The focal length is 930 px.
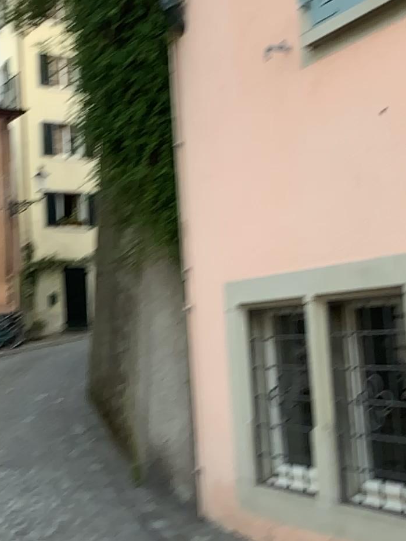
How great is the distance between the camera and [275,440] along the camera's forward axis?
499 centimetres

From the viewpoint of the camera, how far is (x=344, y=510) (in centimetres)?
429

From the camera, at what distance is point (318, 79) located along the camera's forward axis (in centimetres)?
436

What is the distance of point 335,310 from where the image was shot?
4.36 m

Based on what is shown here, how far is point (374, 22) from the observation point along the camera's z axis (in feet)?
13.2

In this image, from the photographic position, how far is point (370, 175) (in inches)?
158
